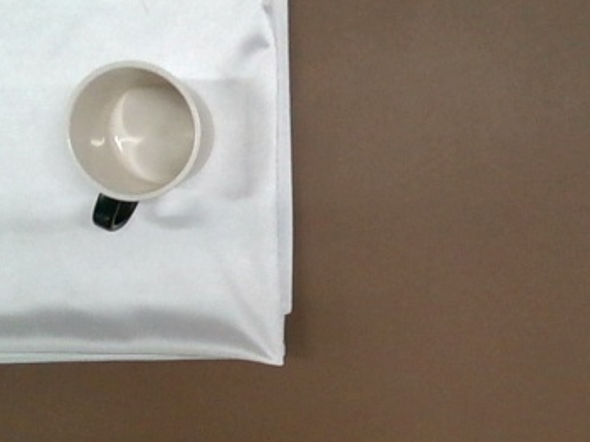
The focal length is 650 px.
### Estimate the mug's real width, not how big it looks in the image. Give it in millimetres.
99

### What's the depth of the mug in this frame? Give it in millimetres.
523

